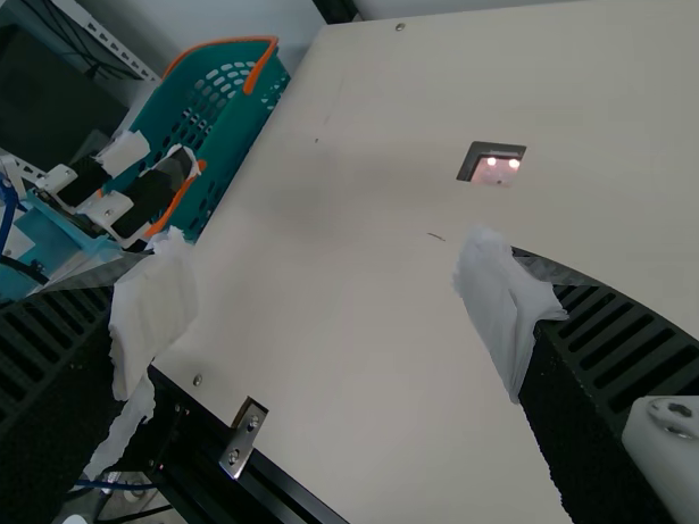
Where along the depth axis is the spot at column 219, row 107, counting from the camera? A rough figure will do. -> 90 centimetres.
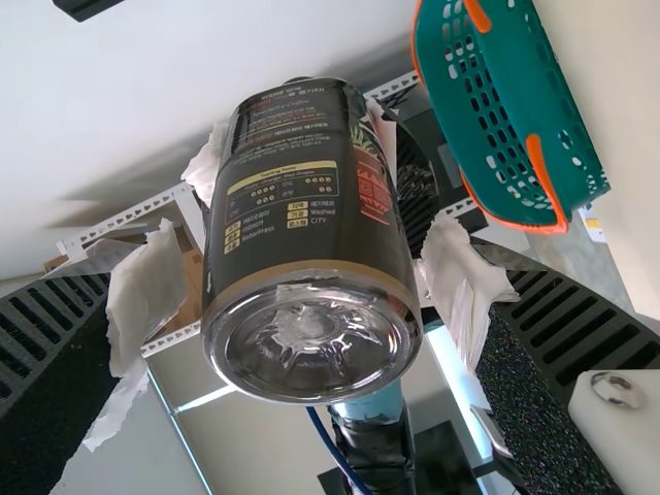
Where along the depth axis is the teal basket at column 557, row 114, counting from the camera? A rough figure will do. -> 45 centimetres.
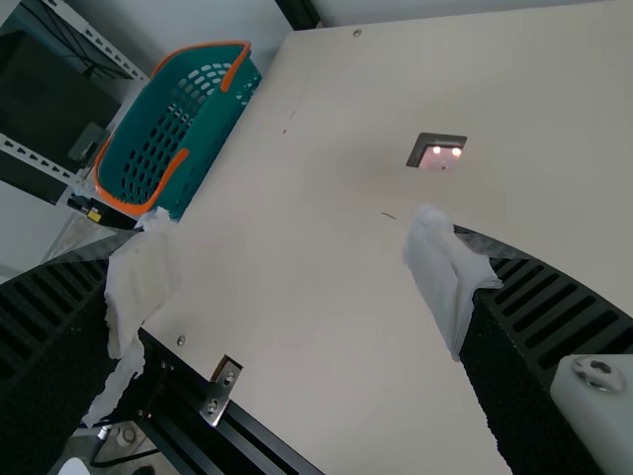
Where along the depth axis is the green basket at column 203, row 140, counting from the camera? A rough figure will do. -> 67 centimetres.
